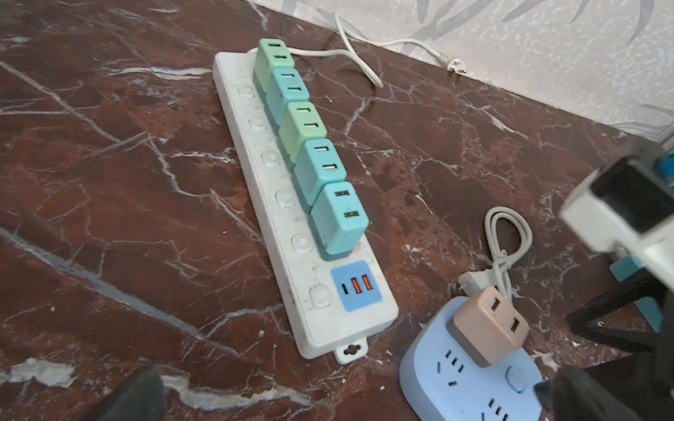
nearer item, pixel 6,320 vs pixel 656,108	Pixel 6,320.
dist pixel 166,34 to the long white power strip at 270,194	25 cm.
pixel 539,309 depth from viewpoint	40 cm.
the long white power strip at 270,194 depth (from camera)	33 cm.
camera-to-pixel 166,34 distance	44 cm.
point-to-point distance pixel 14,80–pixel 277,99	23 cm.
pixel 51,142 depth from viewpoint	33 cm.
